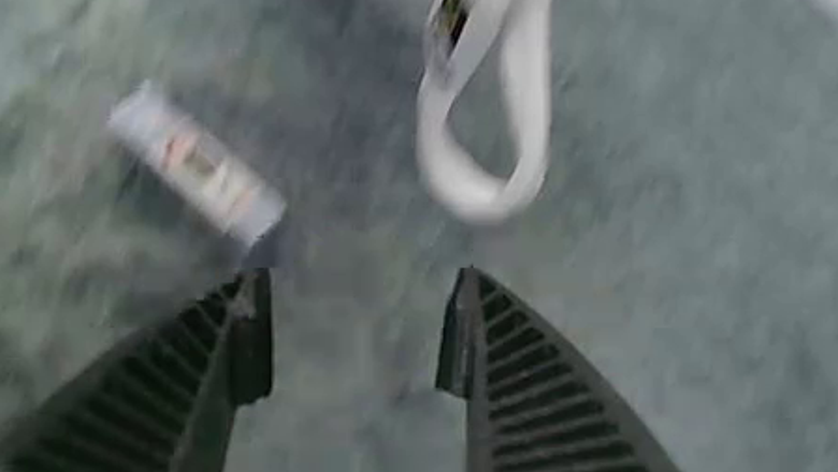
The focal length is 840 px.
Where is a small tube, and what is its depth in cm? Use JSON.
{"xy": [197, 163], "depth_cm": 26.3}
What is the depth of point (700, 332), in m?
0.302
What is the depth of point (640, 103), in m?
0.348
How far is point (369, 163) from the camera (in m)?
0.296
